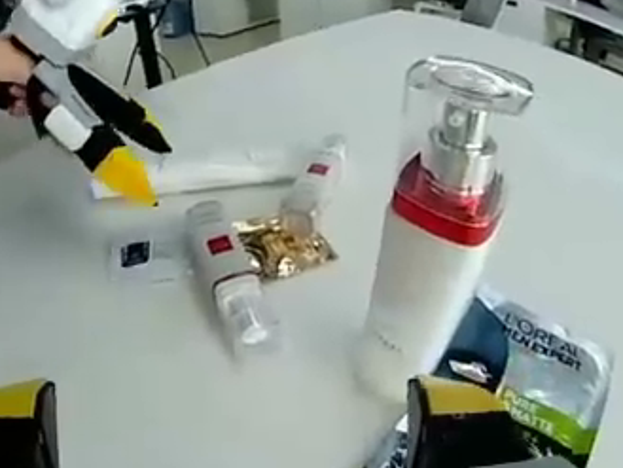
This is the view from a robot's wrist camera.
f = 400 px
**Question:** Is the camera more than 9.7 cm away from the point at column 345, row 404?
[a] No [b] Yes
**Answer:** b

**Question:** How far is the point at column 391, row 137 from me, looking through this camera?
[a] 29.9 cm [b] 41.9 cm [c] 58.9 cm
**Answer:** b

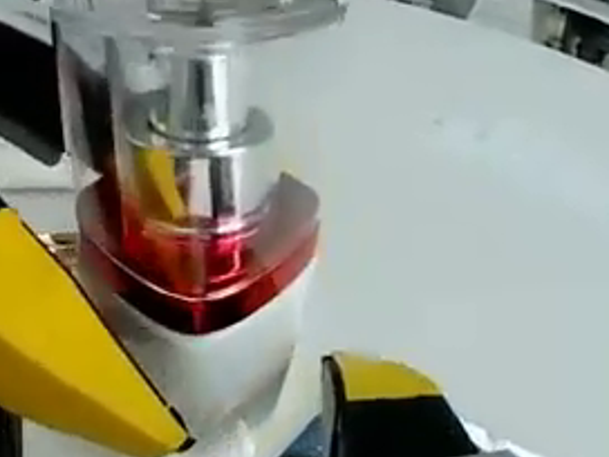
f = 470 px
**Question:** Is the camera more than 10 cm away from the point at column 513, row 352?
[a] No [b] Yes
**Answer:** b

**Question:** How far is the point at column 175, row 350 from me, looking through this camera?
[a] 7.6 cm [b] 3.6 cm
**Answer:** a

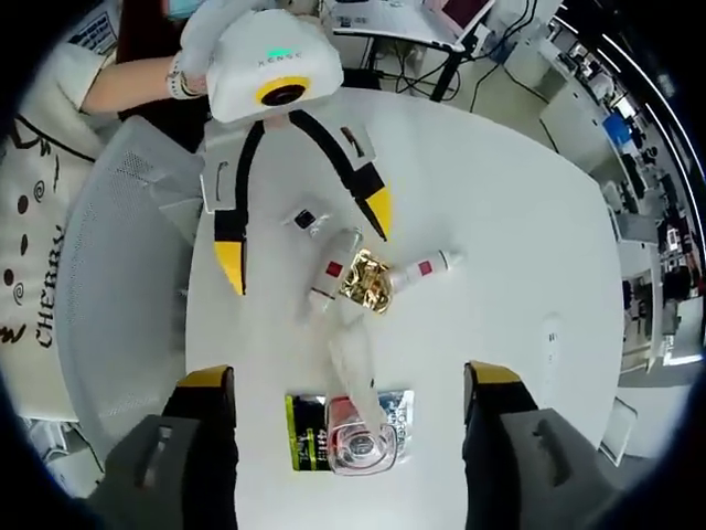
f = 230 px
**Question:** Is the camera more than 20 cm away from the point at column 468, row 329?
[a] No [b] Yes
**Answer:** b

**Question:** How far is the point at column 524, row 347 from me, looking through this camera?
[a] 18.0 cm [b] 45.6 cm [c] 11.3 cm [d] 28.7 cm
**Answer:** d

